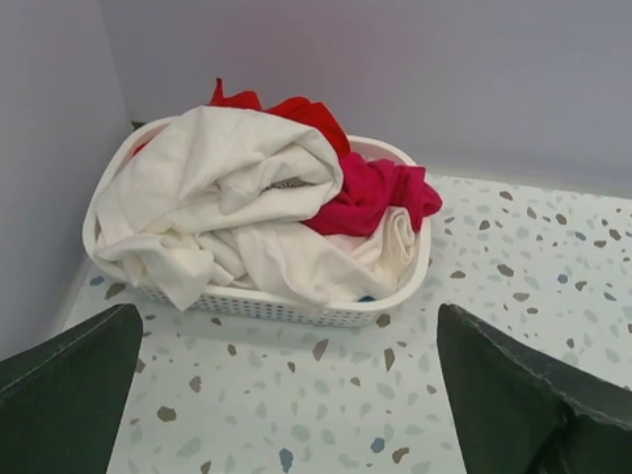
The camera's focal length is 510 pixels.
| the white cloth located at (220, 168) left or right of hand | left |
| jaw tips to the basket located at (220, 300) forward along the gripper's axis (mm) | 208 |
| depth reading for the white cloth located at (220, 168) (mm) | 460 |
